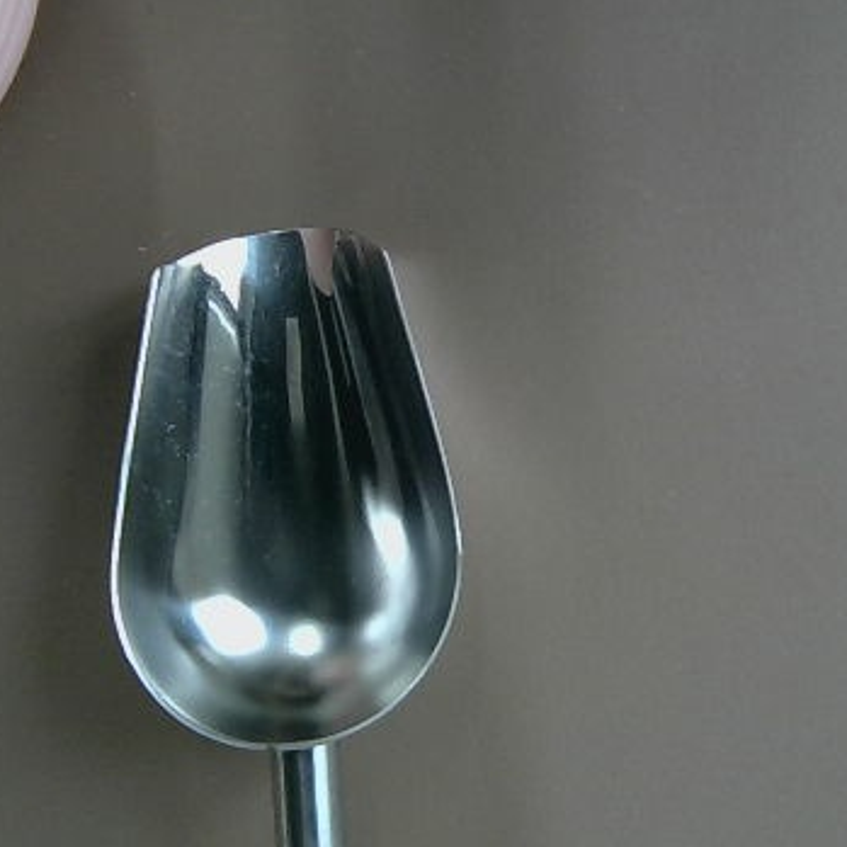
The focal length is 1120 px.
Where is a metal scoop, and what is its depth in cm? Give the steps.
Location: (285, 561)
Opposite edges: (117, 617), (450, 617)
Apparent size = 450 - 117 = 333 px
Physical size ≈ 9.3 cm
Depth = focal length * physical size / apparent size = 1120 * 9.3 / 333 = 31.3 cm
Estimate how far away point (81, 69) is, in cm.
34.5
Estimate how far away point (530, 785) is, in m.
0.340
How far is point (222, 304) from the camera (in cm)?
33.0
